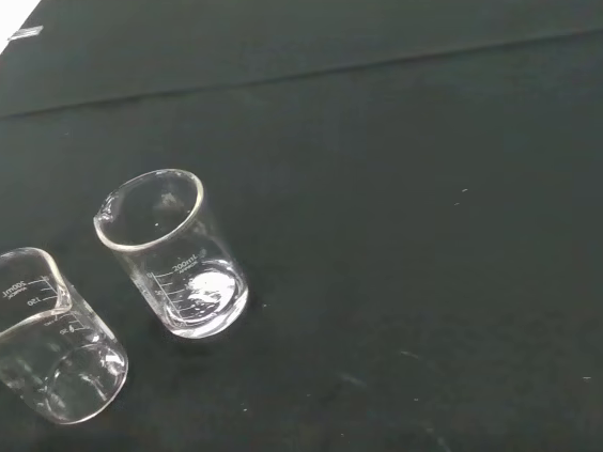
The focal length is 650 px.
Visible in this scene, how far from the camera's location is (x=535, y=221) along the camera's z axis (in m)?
0.435

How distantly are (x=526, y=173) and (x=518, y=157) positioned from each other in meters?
0.018

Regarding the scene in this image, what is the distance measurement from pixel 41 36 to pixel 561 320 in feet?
2.347

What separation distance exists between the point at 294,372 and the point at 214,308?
0.069 m

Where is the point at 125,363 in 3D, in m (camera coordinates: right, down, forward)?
(-0.116, 0.091, 0.432)

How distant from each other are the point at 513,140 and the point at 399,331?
18.8 cm

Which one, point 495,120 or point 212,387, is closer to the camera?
point 212,387

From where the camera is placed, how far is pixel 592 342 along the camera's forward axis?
0.367 metres

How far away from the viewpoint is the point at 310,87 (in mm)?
609

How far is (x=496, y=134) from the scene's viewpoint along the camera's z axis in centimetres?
50.3

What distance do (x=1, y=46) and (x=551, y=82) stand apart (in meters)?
0.666

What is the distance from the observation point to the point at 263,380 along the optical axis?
1.319 ft

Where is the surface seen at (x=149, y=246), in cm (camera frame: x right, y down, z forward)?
(-8.7, 1.2, 37.5)

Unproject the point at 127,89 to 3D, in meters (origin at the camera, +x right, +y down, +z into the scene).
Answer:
(-0.182, -0.144, 0.686)

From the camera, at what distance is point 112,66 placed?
72.7cm

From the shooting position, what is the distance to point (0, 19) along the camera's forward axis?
0.893 m

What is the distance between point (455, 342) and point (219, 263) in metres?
0.153

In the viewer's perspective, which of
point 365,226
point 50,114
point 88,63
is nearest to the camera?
point 365,226

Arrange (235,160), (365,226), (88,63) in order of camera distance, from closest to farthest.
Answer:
(365,226) → (235,160) → (88,63)

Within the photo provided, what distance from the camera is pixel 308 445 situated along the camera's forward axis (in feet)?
1.201

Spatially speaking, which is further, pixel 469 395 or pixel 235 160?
pixel 235 160

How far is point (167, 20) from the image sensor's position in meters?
0.774

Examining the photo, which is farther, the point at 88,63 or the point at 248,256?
the point at 88,63
